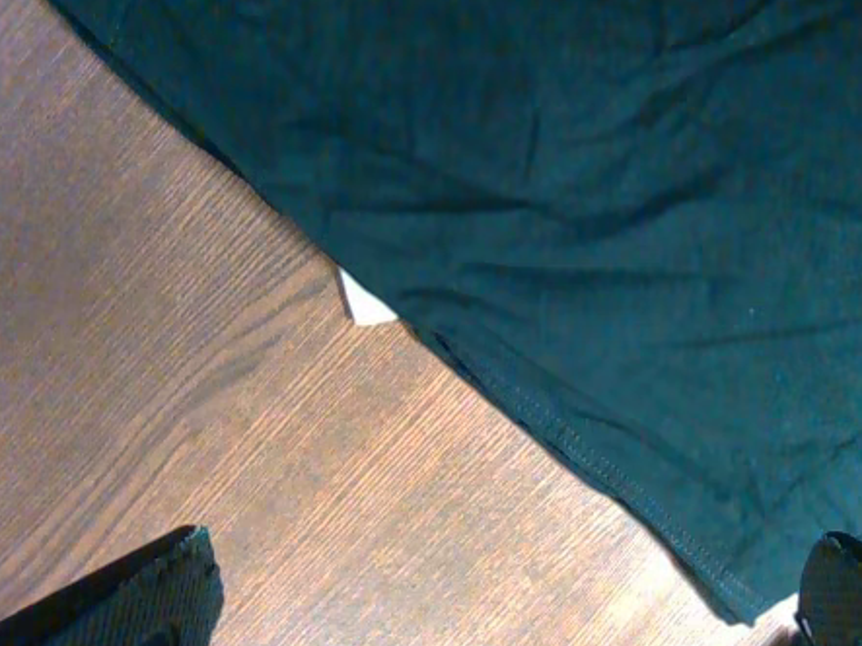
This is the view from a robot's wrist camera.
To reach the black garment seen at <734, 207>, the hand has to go right.
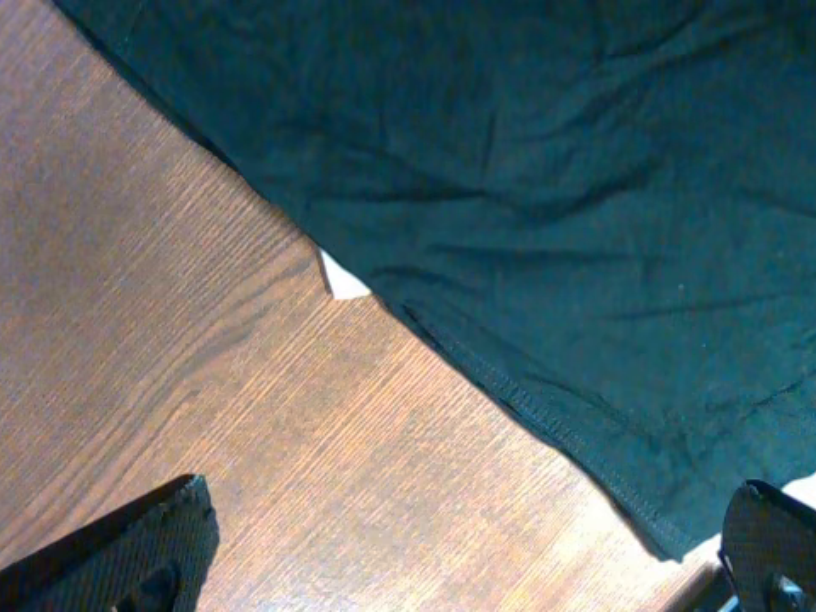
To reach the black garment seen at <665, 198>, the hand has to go right.
